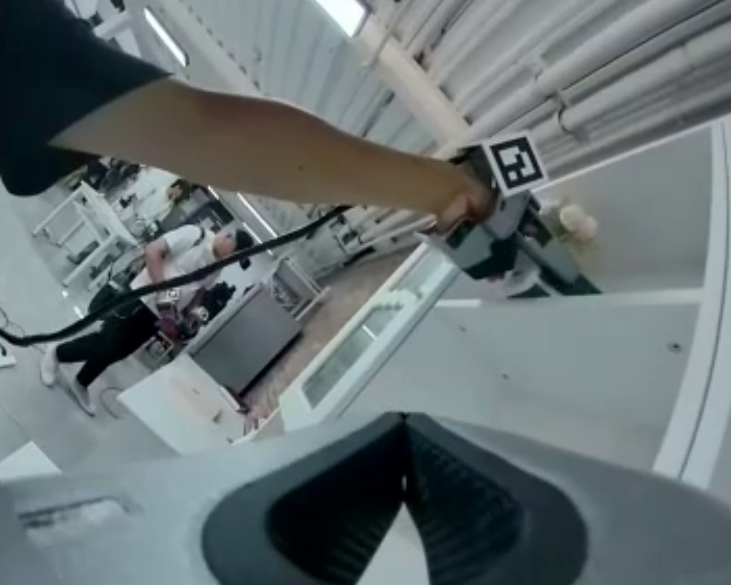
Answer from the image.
From the camera's viewpoint, the farther of the point at column 190, row 48 and the point at column 259, row 396 is the point at column 190, row 48.
distance from the point at column 505, row 34 to the point at column 190, row 48 is roughly three hundred ninety-seven centimetres
The point at column 505, row 34 appears at a camera distance of one hundred nine centimetres.
The distance between the lens and the point at column 469, row 32 is one hundred twenty centimetres.
Seen from the camera, the point at column 602, row 138 lies at a depth of eighty-six centimetres.
Relative to the camera, the point at column 455, row 321 sits at a depth of fifty centimetres.
The point at column 646, row 171 lies at roughly thirty-five centimetres from the camera.
